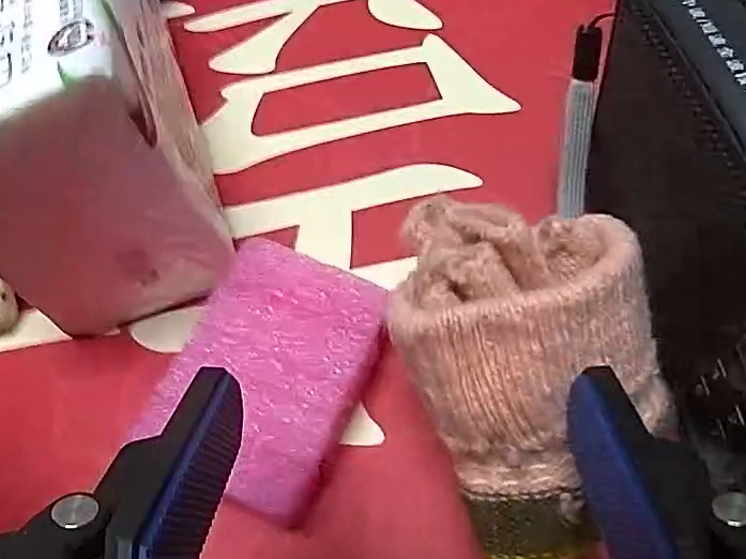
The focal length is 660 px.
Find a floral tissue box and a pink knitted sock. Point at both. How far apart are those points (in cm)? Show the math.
Floral tissue box: at (57, 104), depth ≈ 12.5 cm
Pink knitted sock: at (527, 328), depth ≈ 12.0 cm
Gap in the image plane ≈ 10.6 cm
Depth gap = 12.5 - 12.0 = 0.5 cm
Distance = √(gap in the image plane² + depth gap²) = √(10.6² + 0.5²) = 10.6 cm
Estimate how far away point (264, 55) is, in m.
0.26
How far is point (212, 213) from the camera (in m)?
0.18
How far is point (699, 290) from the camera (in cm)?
13.6
